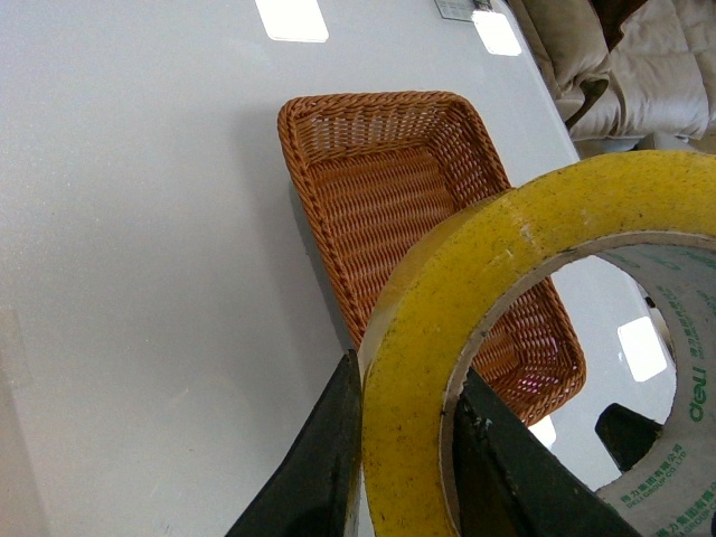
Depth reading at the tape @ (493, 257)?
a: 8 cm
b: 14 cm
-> a
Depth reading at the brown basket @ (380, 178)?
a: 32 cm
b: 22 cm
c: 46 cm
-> c
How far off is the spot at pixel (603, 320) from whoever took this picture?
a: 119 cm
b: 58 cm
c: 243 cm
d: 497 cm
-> b
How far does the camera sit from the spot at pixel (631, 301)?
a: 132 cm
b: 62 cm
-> b
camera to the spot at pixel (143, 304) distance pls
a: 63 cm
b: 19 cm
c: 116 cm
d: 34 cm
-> d
